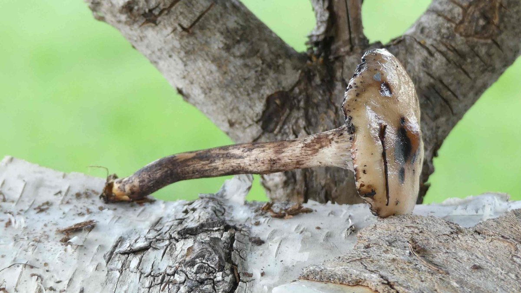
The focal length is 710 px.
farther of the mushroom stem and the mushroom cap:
mushroom stem
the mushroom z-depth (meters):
0.206
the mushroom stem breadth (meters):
0.009
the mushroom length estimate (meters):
0.091
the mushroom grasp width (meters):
0.044
